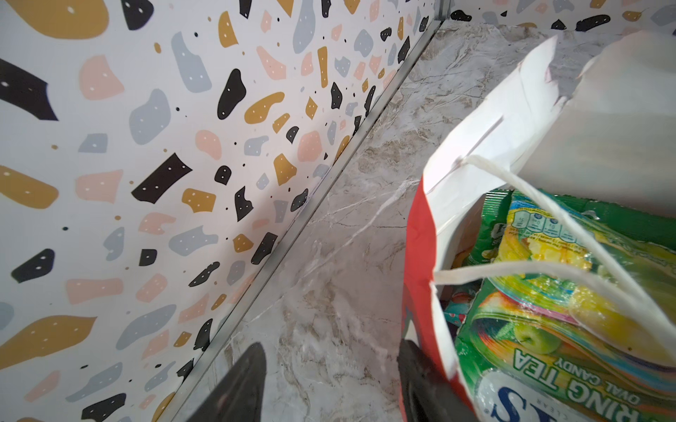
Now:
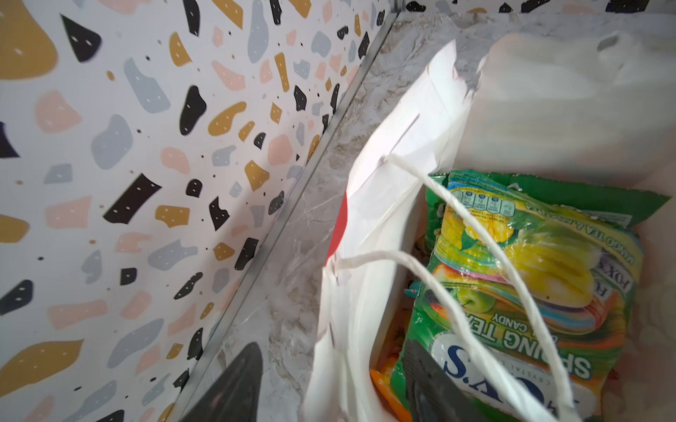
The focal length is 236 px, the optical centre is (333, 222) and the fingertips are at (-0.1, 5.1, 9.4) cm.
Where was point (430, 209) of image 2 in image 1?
[483, 227]
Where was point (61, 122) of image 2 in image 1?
[103, 89]
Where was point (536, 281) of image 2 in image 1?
[616, 327]
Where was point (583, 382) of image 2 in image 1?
out of view
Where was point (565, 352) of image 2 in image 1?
[647, 417]
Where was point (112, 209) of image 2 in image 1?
[141, 187]
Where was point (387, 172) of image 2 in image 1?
[460, 177]
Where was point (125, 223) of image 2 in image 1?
[152, 202]
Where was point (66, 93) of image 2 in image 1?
[111, 60]
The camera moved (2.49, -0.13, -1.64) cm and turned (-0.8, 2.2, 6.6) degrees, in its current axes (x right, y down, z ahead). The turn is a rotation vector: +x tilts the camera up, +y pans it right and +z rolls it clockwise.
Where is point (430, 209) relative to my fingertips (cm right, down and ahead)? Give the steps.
Match in image 1: (483, 227)
Lens distortion: small
Without the rotation = (483, 227) rotated by (0.8, -2.2, -6.6) degrees = (470, 207)
Disparity in x = 470 - 430 = 40 px
Pixels from centre = 470 - 333 = 137 px
Depth = (focal length * move right - pixels from centre * move ahead) / disparity = (236 * 2.49 - 137 * (-1.64)) / 40 = (587.64 - (-224.68)) / 40 = 812.32 / 40 = 20.3 cm
Right of the camera = (x - centre x) * depth / focal length = (430 - 333) * 20.3 / 236 = 8.3 cm
Down from the camera = (y - centre y) * depth / focal length = (209 - 222) * 20.3 / 236 = -1.1 cm
From the fingertips = (right, down, depth) - fingertips = (8.3, -1.1, 20.3) - (-0.1, 5.1, 9.4) = (8.4, -6.2, 10.9) cm
Between the fingers? no
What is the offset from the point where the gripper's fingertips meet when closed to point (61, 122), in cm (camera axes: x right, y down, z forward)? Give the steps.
Match in image 1: (103, 89)
Lens distortion: small, but non-square pixels can throw off triangulation
Depth ~ 18.4 cm
Right of the camera ~ -21.2 cm
Down from the camera ~ -7.4 cm
From the fingertips = (right, down, depth) - fingertips = (-21.2, -7.4, 18.4) - (-0.1, 5.1, 9.4) = (-21.1, -12.5, 9.0) cm
Between the fingers? no
